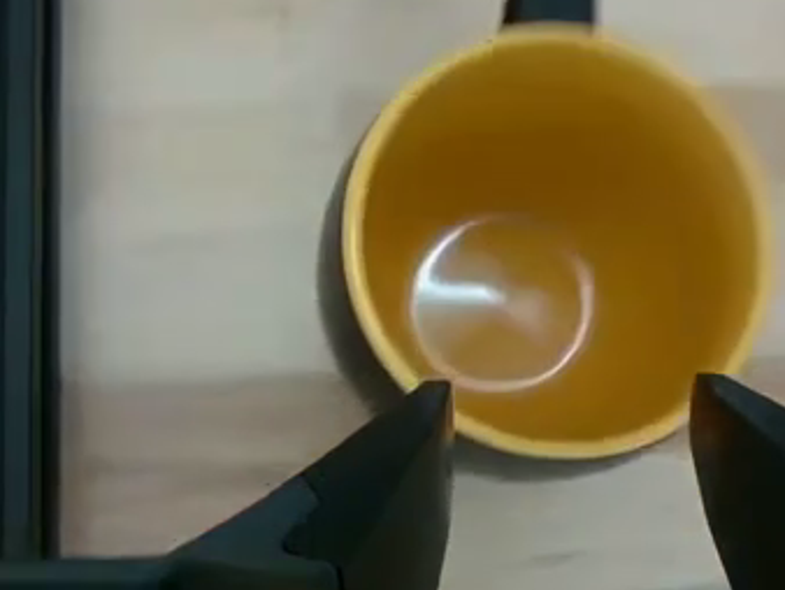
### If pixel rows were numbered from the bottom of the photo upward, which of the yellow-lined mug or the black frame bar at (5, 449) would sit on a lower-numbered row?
The black frame bar.

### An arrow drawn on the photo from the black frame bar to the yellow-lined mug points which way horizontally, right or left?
Right.

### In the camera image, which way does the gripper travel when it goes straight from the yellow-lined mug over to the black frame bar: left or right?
Left.

